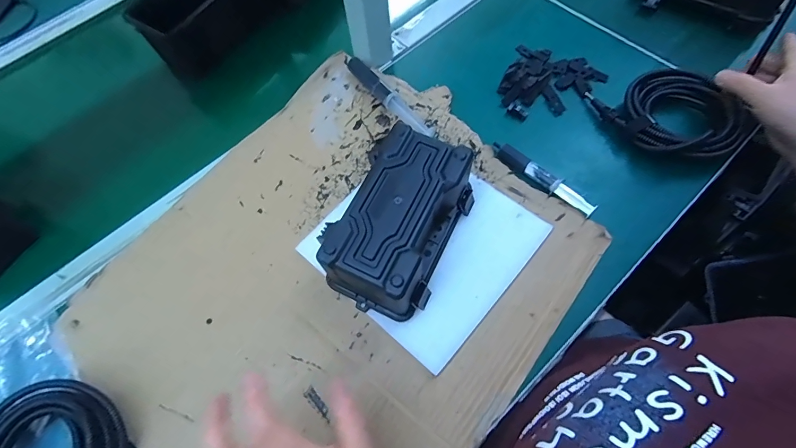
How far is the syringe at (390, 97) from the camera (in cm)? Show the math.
Edge pixels: (348, 57), (430, 137)
True span ≈ 14.7 cm
Apparent span = √((430 - 348)² + (137 - 57)²) = 115 px
Focal length ≈ 380 px
Distance = focal length · true span / apparent span = 380 · 14.7 / 115 = 48.6 cm
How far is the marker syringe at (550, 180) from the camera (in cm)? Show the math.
Edge pixels: (493, 145), (593, 213)
True span ≈ 13.9 cm
Apparent span = √((593 - 493)² + (213 - 145)²) = 121 px
Distance = focal length · true span / apparent span = 380 · 13.9 / 121 = 43.7 cm
